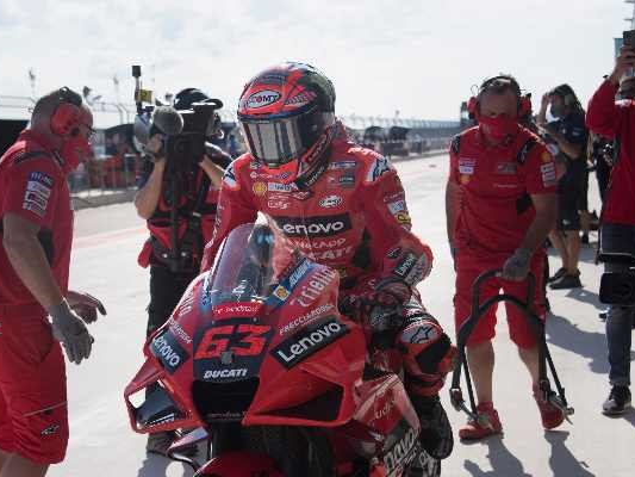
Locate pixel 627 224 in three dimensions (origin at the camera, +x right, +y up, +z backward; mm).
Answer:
(1948, 86, -5416)

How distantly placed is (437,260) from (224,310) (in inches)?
371

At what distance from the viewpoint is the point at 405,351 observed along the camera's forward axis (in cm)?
317

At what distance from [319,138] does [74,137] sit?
44.3 inches

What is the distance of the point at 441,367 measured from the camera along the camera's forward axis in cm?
322

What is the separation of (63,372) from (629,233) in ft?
11.8

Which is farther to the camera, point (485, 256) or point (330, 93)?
point (485, 256)

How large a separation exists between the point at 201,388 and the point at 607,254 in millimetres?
3368

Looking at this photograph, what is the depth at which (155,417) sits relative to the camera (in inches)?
101

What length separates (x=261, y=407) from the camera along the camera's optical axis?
2.31 meters

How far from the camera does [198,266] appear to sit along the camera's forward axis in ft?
17.2

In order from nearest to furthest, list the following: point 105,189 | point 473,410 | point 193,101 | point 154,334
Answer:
point 154,334, point 473,410, point 193,101, point 105,189

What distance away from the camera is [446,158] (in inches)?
2253

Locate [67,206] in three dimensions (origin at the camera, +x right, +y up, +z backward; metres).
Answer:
(-1.08, 0.14, -3.64)

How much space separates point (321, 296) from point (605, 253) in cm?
306

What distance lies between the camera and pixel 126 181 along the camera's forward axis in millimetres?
27862

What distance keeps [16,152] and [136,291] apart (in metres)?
6.68

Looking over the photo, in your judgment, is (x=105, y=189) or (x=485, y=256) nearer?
(x=485, y=256)

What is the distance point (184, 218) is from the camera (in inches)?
207

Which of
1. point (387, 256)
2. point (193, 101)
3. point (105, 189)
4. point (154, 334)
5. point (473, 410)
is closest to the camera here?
point (154, 334)

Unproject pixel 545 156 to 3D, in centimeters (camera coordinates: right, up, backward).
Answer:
(128, 46, -485)

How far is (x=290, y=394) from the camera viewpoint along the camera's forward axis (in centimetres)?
236

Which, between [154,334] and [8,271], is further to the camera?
[8,271]
